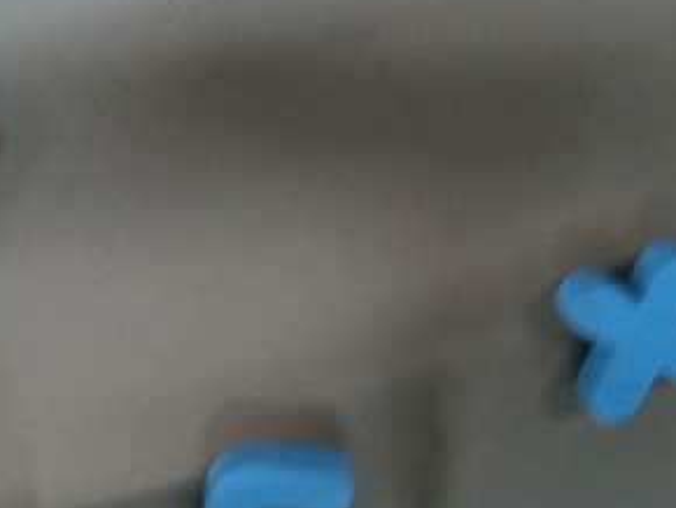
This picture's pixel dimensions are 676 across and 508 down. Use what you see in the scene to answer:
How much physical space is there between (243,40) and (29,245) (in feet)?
0.152

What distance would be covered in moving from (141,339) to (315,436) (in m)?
0.034

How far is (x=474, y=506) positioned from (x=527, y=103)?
0.072 m

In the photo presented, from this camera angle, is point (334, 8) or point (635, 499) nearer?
point (334, 8)

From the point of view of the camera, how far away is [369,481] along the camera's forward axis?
6.26 inches

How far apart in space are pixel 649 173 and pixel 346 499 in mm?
73

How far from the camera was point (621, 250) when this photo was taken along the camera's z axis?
152 millimetres

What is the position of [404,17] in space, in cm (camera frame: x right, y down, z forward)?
(1.0, -3.6, 13.6)

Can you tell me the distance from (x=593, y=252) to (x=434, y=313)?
0.028 m

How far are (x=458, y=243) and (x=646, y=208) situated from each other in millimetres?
31

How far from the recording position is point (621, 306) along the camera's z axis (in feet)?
0.488

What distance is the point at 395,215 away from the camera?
0.145 metres

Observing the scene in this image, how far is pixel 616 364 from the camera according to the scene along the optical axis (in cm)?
15.1

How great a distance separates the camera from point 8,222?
138 millimetres

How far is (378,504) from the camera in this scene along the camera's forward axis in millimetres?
161

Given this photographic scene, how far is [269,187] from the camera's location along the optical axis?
0.141 m

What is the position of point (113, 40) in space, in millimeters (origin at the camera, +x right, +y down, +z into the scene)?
(-33, -32, 132)

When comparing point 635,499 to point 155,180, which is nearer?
point 155,180

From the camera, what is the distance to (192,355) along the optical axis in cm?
14.8

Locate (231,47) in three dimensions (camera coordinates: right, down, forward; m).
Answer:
(-0.016, -0.031, 0.134)
